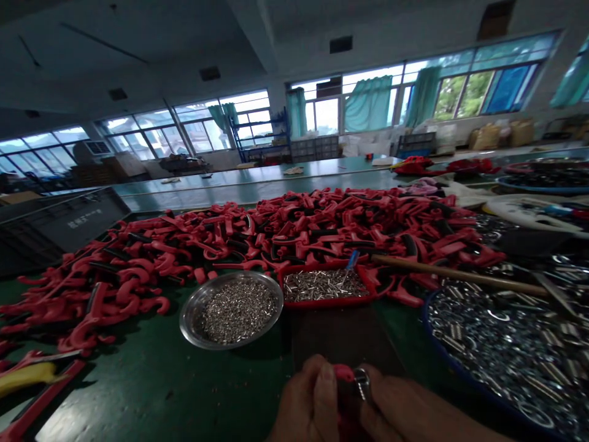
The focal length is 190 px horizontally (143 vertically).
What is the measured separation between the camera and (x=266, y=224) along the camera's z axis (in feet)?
2.038

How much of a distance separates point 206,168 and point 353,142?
4.784 meters

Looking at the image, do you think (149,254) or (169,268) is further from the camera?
(149,254)

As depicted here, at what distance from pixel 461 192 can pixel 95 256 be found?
119.9cm

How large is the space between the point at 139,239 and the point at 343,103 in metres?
6.442

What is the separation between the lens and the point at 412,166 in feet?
4.128

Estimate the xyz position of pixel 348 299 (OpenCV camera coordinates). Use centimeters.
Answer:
(9.7, 19.0, 35.8)

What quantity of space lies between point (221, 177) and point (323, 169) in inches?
131.52

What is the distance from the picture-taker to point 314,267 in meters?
0.444

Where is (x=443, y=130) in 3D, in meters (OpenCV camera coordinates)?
(3.439, -2.800, 4.870)

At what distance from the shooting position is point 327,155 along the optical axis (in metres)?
5.174

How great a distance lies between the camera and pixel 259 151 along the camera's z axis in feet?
18.344

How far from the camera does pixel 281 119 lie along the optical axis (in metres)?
4.782

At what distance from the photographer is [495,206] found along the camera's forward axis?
64.0 cm

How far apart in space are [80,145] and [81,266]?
8327 millimetres

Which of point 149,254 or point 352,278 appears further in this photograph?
point 149,254

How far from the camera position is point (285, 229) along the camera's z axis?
0.582 metres

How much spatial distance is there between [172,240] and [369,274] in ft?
1.800

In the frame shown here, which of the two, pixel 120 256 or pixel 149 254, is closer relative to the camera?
pixel 120 256

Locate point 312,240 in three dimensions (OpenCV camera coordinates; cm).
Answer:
(4.4, 6.6, 50.4)

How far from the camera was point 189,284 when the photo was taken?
1.497 feet
